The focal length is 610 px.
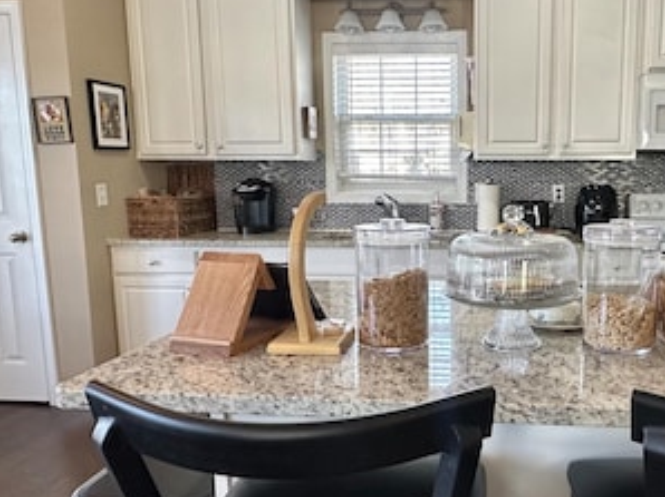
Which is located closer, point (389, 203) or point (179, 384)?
point (179, 384)

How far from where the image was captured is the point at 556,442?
3.63 feet

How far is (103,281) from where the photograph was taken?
12.2ft

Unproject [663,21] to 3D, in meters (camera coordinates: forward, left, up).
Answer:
(3.07, -1.81, 1.25)

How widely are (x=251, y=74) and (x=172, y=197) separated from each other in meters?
0.86

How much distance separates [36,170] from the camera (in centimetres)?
357

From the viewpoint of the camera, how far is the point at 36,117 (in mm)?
3522

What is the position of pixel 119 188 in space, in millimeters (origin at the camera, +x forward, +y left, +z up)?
(3884, 1169, 345)

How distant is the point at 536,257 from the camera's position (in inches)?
44.8

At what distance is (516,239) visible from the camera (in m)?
1.20

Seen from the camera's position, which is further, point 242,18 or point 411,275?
point 242,18

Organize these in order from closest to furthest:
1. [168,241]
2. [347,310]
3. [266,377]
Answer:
[266,377]
[347,310]
[168,241]

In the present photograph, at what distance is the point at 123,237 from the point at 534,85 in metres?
2.54

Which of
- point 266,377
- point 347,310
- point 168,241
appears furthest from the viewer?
point 168,241

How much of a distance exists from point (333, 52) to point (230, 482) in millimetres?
3276

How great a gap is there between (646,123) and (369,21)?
1.86 m

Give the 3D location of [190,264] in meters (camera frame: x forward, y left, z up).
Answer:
(3.77, 0.76, -0.09)

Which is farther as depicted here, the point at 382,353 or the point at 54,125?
the point at 54,125

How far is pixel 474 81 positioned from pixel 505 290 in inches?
107

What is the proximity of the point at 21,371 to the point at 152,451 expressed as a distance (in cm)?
340

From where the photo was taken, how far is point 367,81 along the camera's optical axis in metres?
4.02

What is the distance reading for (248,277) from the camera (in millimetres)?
1263

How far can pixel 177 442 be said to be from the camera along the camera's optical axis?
2.23 feet
